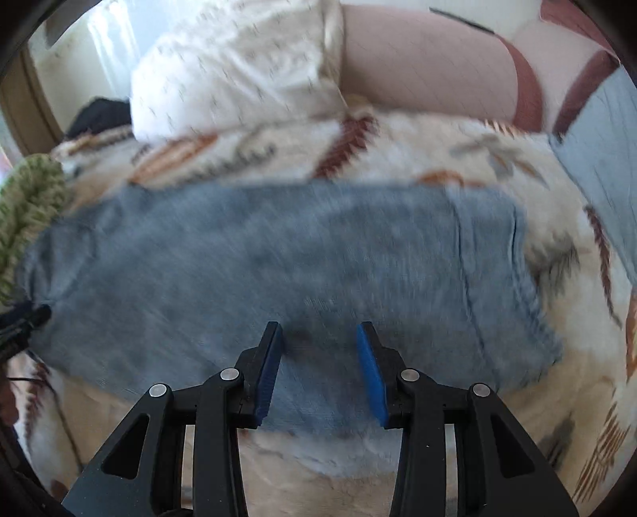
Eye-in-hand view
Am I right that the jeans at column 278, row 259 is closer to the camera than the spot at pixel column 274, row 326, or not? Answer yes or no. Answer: no
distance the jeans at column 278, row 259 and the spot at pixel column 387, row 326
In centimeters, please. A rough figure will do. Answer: approx. 8 cm
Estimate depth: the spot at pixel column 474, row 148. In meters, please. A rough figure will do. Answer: approx. 0.25 m
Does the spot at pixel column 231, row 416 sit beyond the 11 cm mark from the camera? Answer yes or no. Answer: no
